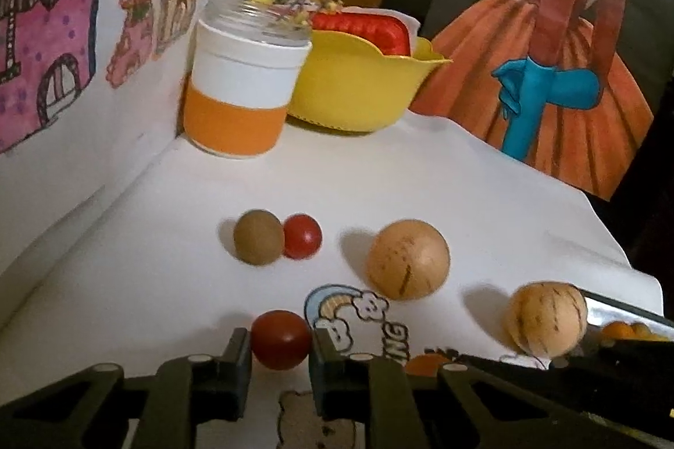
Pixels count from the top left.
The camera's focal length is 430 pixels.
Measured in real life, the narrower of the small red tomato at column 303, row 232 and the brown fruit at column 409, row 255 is the small red tomato.
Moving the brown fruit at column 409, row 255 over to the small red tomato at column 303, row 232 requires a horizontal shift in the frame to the left.
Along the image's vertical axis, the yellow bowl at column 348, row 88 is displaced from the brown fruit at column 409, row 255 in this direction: up.
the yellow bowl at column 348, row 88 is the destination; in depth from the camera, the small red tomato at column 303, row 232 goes farther
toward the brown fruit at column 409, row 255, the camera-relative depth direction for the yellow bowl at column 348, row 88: closer
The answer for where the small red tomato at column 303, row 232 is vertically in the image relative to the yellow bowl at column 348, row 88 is down.
